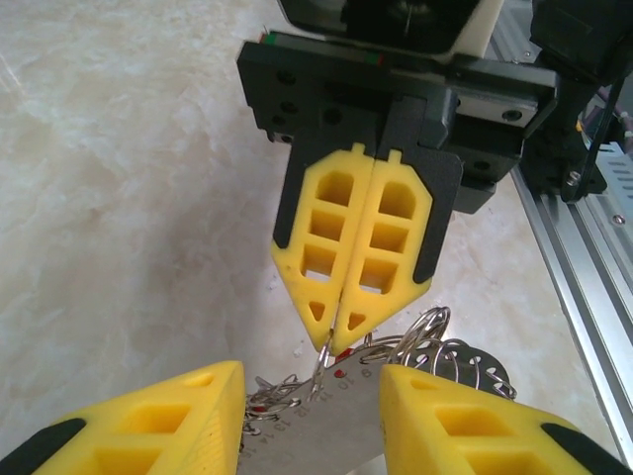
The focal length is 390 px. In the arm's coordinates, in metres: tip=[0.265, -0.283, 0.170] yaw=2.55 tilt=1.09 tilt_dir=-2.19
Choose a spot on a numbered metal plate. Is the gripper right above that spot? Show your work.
Numbered metal plate: pixel (326, 417)
Going straight down, the gripper lands at: (302, 428)
Error right in the picture ≈ 0.009 m
Error up in the picture ≈ 0.003 m
Picture right, in the arm's axes = (cos(yaw), sin(yaw)) = (cos(2.55), sin(2.55)) = (-0.830, 0.558)
Picture up, in the arm's axes = (-sin(yaw), cos(yaw)) = (-0.558, -0.830)
Move = error right · picture right + error up · picture up = 0.009 · (-0.830, 0.558) + 0.003 · (-0.558, -0.830) = (-0.009, 0.003) m
New position = tip + move = (0.265, -0.283) + (-0.009, 0.003) = (0.256, -0.280) m
Length of the move = √((-0.009)² + 0.003²) = 0.009 m
Lined up (within 0.02 m)? 0.009 < 0.02, so yes
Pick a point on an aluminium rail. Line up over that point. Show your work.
Aluminium rail: pixel (579, 268)
Going straight down, the gripper lands at: (302, 428)
Error right in the picture ≈ 0.222 m
Error up in the picture ≈ 0.137 m
Picture right, in the arm's axes = (cos(yaw), sin(yaw)) = (cos(2.55), sin(2.55)) = (-0.830, 0.558)
Picture up, in the arm's axes = (-sin(yaw), cos(yaw)) = (-0.558, -0.830)
Move = error right · picture right + error up · picture up = 0.222 · (-0.830, 0.558) + 0.137 · (-0.558, -0.830) = (-0.261, 0.010) m
New position = tip + move = (0.265, -0.283) + (-0.261, 0.010) = (0.004, -0.273) m
Length of the move = √((-0.261)² + 0.010²) = 0.261 m
Lined up before the move (within 0.02 m)? 0.261 ≥ 0.02, so no
